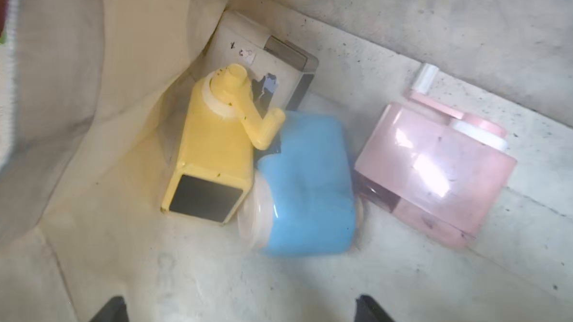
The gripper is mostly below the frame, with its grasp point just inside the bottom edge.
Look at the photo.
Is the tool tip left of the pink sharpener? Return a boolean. True
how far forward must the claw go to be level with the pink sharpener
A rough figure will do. 107 mm.
